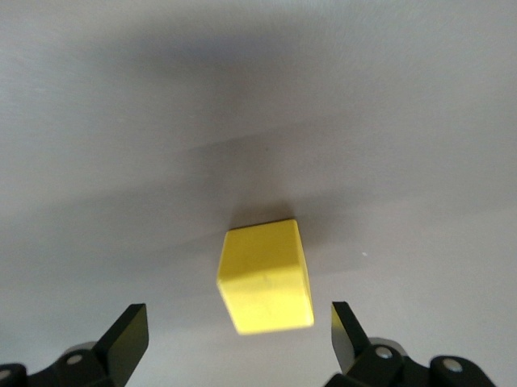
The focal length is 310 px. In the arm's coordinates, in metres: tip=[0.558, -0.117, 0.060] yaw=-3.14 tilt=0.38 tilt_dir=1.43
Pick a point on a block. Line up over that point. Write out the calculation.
Block: pixel (266, 276)
Going straight down, the gripper lands at: (243, 283)
Offset right in the image: about 0.013 m
Offset up in the image: about 0.006 m
Image right, in the arm's axes = (cos(yaw), sin(yaw)) = (cos(-3.14), sin(-3.14)) = (-1.000, -0.002)
Image up, in the arm's axes = (-sin(yaw), cos(yaw)) = (0.002, -1.000)
Move = offset right * image right + offset up * image up = 0.013 * (-1.000, -0.002) + 0.006 * (0.002, -1.000) = (-0.013, -0.006) m
Target = tip + move = (0.558, -0.117) + (-0.013, -0.006) = (0.545, -0.123) m
Distance to move = sqrt((-0.013)^2 + (-0.006)^2) = 0.014 m
Already lined up (within 0.02 m)? 0.014 < 0.02, so yes
